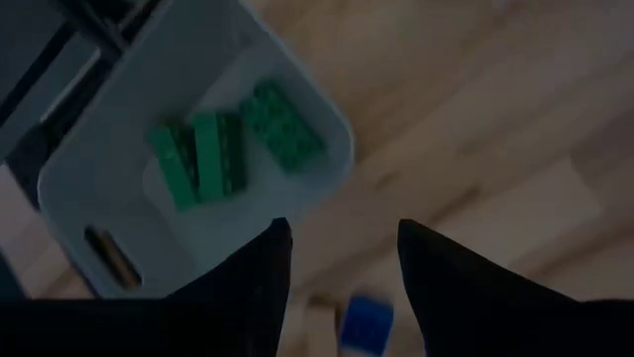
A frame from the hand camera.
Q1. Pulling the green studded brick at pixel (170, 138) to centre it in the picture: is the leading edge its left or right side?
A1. right

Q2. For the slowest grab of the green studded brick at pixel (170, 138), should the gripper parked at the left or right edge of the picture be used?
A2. right

